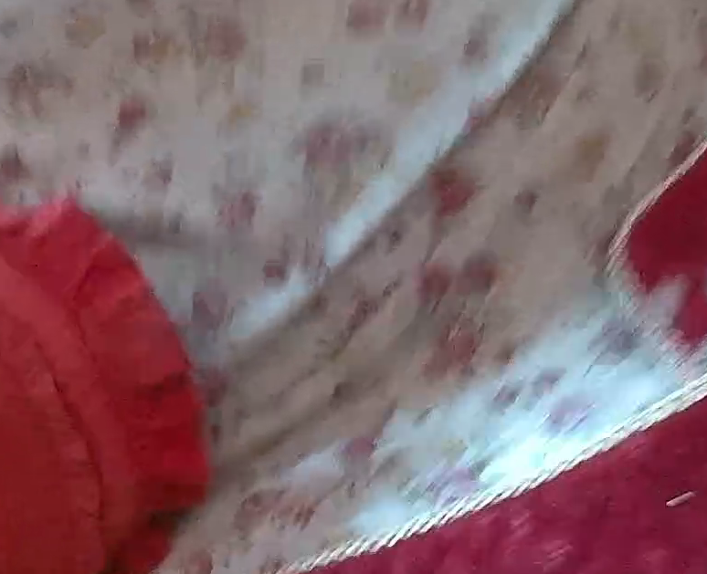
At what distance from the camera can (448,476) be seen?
0.253 metres

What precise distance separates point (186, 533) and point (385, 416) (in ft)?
0.494

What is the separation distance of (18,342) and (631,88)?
0.356 meters

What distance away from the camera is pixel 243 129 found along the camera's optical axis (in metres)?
0.328

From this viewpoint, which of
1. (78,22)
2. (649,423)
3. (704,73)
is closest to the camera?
(649,423)

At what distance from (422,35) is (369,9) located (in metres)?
0.038

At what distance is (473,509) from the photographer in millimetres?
204

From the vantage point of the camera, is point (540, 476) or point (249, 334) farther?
point (249, 334)

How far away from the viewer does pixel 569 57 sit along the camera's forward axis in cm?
28.3

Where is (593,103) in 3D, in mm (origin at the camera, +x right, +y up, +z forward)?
(130, 110, 285)

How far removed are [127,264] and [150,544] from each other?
18.3 cm

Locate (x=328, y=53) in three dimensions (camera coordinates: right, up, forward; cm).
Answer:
(-1.2, 14.3, 32.0)

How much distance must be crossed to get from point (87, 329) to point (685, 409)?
27.5 centimetres

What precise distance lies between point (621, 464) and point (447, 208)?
0.170 metres

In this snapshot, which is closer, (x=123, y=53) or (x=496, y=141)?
(x=496, y=141)

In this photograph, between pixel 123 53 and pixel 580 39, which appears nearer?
pixel 580 39

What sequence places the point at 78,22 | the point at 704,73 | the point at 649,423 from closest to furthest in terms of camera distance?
1. the point at 649,423
2. the point at 704,73
3. the point at 78,22

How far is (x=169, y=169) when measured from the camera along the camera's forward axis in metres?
0.335

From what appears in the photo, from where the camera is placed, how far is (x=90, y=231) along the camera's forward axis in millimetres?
285

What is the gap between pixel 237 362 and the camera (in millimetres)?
324

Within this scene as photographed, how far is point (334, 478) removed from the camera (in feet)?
0.999

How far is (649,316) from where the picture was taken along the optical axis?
0.819 ft

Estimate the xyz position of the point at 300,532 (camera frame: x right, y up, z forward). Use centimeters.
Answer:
(-2.8, -12.8, 27.6)
